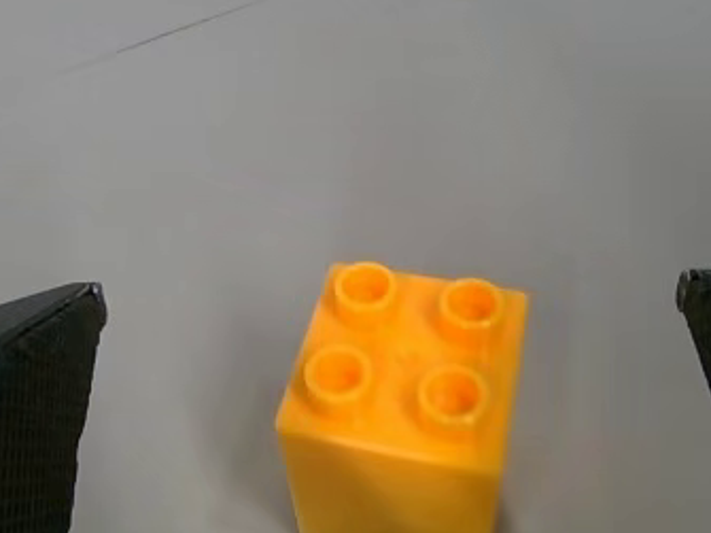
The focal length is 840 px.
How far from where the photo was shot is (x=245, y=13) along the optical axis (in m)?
0.26

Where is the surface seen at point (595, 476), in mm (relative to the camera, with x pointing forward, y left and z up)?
(150, -43, -37)

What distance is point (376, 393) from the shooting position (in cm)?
12.4

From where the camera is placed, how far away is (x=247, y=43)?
25.2 centimetres

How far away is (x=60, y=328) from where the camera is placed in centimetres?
8.6

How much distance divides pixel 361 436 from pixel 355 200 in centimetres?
9.6

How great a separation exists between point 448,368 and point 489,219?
0.09 m

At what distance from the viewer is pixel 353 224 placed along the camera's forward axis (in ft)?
0.66

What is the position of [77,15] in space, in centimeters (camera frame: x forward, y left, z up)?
(26.6, 9.0, 8.1)

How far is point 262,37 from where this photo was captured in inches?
9.99

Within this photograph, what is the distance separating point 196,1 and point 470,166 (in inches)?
4.51

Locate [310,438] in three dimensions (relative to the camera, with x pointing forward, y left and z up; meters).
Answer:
(0.121, 0.006, -0.025)

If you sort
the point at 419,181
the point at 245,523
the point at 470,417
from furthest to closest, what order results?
the point at 419,181 → the point at 245,523 → the point at 470,417

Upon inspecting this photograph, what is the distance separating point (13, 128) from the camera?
0.759 ft

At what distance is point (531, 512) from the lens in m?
0.15

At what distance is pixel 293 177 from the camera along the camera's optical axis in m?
0.21

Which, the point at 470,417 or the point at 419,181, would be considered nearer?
the point at 470,417

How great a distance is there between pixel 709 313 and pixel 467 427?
0.119 ft

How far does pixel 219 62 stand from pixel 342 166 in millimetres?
59

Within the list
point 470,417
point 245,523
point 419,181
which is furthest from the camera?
point 419,181

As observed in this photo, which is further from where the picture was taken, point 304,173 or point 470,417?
point 304,173

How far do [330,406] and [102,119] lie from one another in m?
0.14

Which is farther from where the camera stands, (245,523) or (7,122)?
(7,122)
